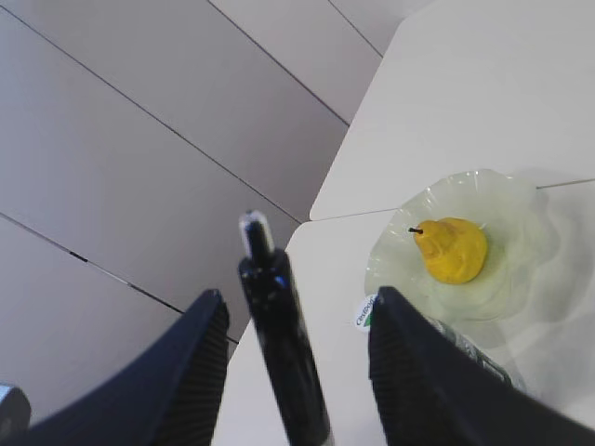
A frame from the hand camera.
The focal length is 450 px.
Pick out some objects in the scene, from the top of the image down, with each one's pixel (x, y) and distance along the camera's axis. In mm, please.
1. translucent green bowl: [510, 211]; 500 mm
2. yellow pear: [454, 251]; 487 mm

